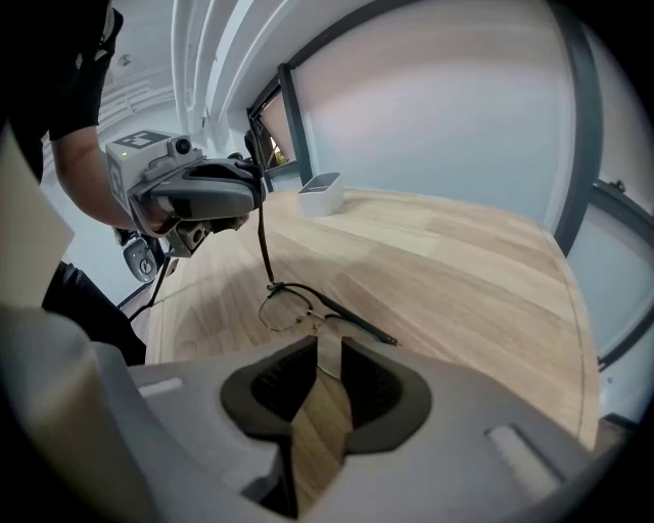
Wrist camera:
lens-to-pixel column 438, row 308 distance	12 cm
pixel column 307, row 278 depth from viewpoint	19 cm
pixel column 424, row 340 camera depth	10 cm
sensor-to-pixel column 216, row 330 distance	14 cm
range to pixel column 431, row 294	14 cm
